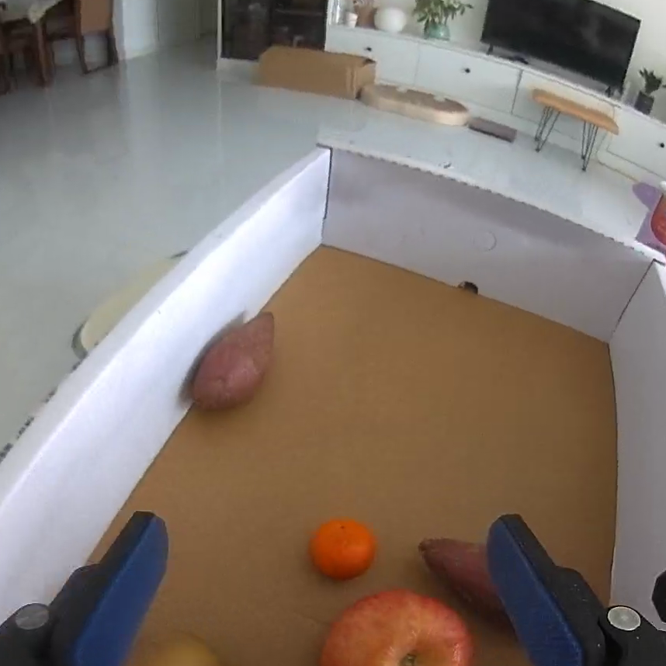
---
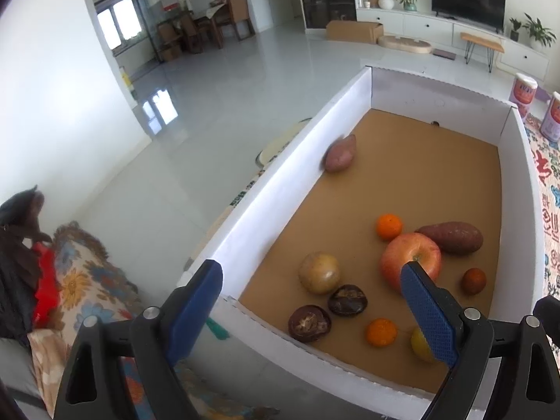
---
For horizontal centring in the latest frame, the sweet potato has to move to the left.
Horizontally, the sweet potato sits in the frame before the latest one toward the left.
